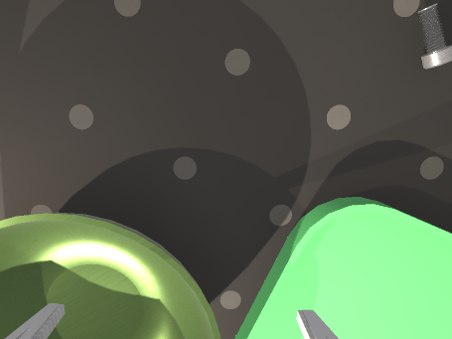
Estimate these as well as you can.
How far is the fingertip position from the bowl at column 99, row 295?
8.6cm
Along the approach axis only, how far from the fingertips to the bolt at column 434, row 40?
6.3cm
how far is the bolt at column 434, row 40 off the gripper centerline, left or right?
11.5cm right
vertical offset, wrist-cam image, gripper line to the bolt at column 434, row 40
10.3cm up
